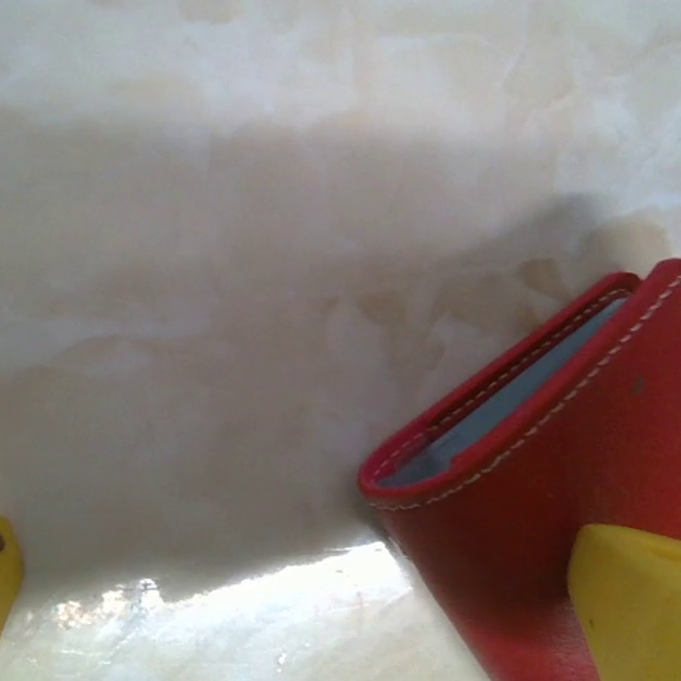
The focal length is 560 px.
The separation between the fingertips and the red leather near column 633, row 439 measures 0.062 metres.
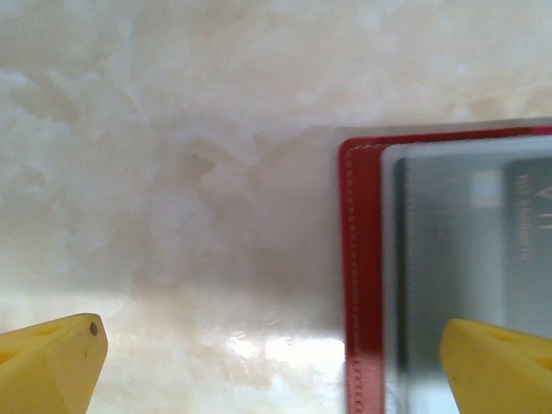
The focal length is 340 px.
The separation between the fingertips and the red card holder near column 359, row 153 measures 0.062 metres.
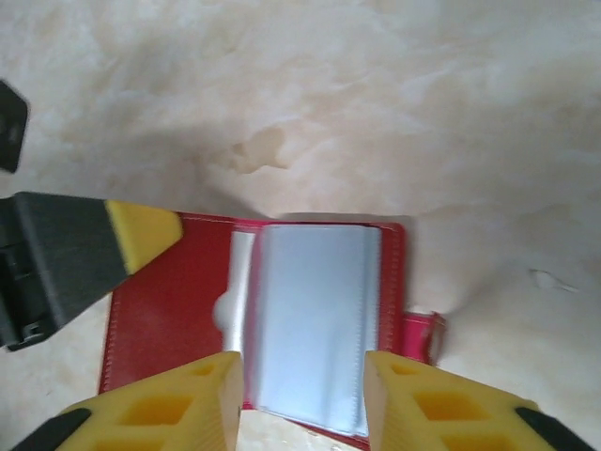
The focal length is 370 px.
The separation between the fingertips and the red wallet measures 0.121 metres.
